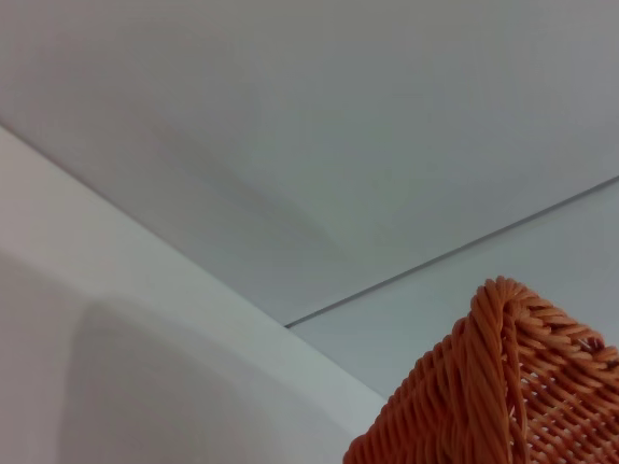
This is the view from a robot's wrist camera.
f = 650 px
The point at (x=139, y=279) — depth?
338 millimeters.
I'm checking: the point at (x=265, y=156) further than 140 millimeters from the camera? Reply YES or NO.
YES.
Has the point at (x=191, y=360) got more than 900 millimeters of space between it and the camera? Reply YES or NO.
NO.
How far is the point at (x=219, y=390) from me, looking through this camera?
356 millimeters.
